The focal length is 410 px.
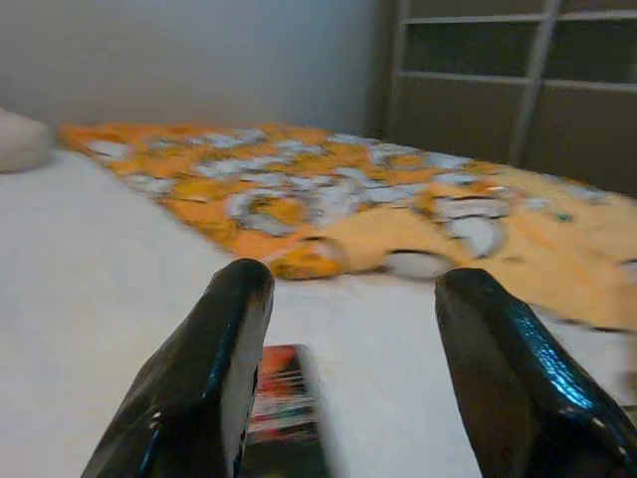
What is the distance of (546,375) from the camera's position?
0.205 ft

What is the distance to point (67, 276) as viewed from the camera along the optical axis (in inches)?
20.96

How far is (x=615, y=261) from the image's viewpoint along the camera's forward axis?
56.1 centimetres

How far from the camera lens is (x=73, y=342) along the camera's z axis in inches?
16.66

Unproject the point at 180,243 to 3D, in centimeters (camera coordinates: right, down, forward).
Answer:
(-22.0, 0.7, 63.4)

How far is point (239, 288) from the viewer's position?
0.087 m

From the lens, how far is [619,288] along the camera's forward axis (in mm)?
529

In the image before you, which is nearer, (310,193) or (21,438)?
(21,438)

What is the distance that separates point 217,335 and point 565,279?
1.864 feet

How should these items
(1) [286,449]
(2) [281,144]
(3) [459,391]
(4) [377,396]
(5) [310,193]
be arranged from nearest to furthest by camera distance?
(3) [459,391] → (1) [286,449] → (4) [377,396] → (5) [310,193] → (2) [281,144]

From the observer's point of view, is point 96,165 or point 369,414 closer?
point 369,414

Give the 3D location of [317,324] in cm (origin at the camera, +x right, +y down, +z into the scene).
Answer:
(-0.6, 9.8, 47.1)

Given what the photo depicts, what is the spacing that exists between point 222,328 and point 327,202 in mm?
703

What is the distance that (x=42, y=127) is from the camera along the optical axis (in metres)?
0.938

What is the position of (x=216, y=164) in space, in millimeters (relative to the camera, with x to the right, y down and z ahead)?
(-253, -177, 976)

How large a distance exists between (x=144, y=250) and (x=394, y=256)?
366 millimetres

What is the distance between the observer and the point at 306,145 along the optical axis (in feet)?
3.918

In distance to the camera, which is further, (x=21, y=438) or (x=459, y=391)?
(x=21, y=438)

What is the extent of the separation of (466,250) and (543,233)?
0.435 ft

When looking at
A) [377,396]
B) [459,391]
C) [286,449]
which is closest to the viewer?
[459,391]

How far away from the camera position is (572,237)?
57.8 cm

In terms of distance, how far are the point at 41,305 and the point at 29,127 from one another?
0.636 meters

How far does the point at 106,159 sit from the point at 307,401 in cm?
86.6
